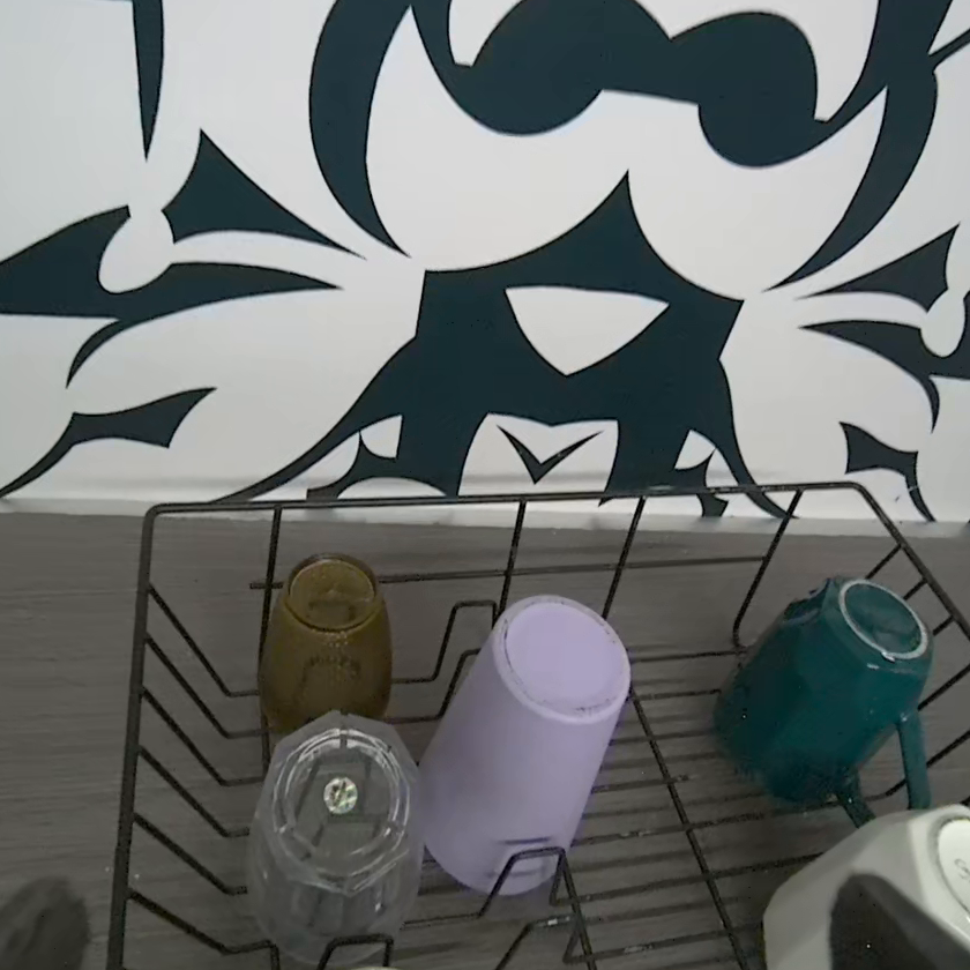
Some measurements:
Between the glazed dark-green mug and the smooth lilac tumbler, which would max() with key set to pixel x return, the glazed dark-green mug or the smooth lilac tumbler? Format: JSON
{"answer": "the glazed dark-green mug"}
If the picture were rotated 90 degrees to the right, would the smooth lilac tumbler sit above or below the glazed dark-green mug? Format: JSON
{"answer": "above"}
